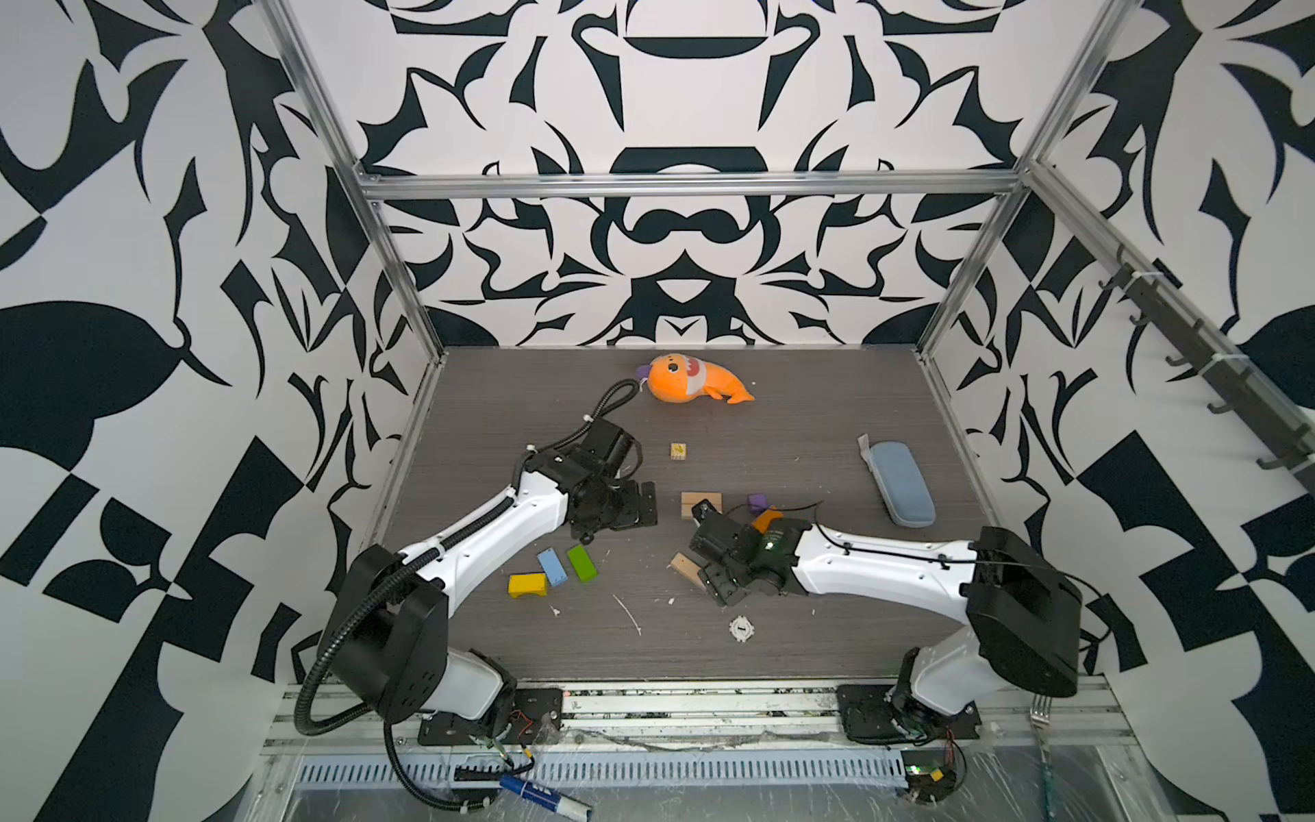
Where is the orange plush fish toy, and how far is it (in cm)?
(669, 378), 107.3 cm
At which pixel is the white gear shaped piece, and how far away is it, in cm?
(741, 627), 83.3 cm
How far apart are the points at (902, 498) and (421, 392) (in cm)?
106.3
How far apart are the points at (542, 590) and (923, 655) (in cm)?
56.0
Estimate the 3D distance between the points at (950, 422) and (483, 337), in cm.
109.5
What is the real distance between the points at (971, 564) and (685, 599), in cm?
49.7
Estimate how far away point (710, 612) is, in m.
0.85
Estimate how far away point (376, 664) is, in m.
0.43
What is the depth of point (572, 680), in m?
0.79
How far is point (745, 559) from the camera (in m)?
0.64
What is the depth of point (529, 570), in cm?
88.9
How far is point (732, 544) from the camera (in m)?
0.65
